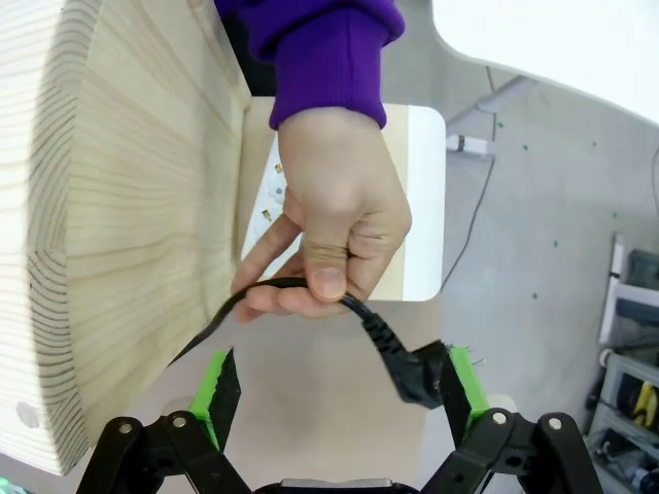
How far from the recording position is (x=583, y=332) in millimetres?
1413

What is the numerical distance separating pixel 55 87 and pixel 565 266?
170.0 cm

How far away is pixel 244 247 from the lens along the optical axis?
1.065 feet

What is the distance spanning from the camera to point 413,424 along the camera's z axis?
0.44m

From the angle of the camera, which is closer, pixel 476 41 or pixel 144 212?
pixel 144 212

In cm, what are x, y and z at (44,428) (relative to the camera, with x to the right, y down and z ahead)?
(-7.5, 4.6, 7.0)

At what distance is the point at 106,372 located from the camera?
0.353ft

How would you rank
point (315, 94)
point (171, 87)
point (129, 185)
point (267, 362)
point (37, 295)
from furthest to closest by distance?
point (267, 362), point (315, 94), point (171, 87), point (129, 185), point (37, 295)

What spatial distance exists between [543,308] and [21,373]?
165.3cm

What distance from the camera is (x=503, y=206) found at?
1.35 metres

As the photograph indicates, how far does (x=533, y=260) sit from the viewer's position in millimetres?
1371

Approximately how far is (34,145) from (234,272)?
29.2 cm

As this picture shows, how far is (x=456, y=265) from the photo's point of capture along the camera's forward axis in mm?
1358

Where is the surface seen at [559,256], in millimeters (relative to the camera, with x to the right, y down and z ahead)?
(968, 6, 1377)

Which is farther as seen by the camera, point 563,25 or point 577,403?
point 577,403

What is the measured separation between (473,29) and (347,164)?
0.40 m

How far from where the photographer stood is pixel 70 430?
80 mm
